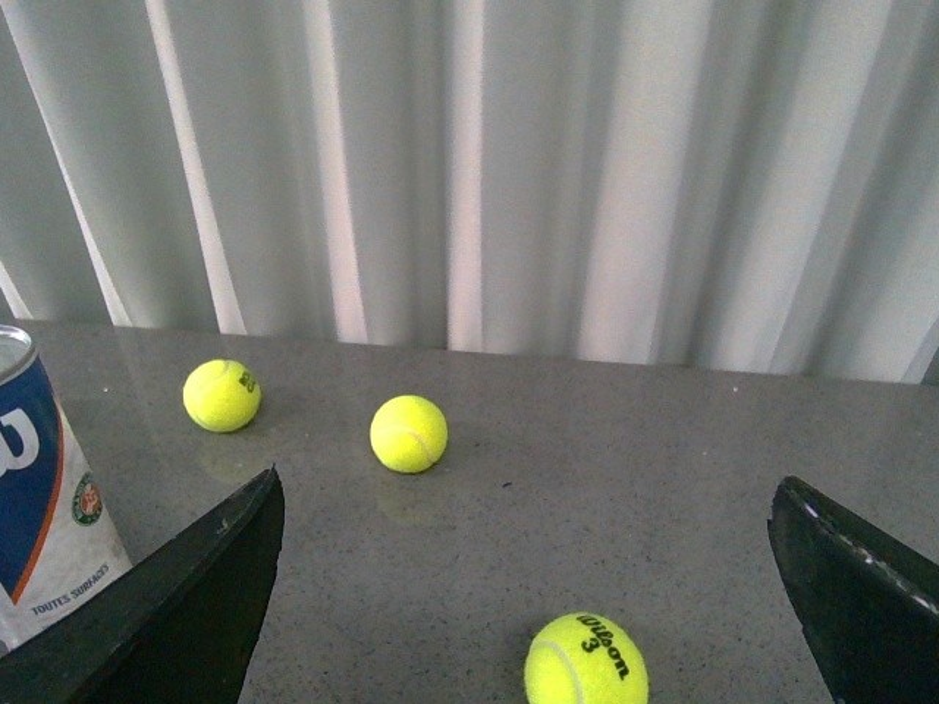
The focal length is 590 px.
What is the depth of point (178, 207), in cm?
67.1
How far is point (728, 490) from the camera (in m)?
0.508
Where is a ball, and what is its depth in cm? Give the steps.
Pixel: (586, 665)
Opposite edges: (525, 657), (643, 657)
Size in pixels = 643 - 525 = 118 px
Real size ~ 6.4 cm
Distance = focal length * real size / size in pixels = 590 * 6.4 / 118 = 32.0 cm
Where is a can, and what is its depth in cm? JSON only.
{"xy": [37, 500], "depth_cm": 26.1}
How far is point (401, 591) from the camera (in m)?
0.413
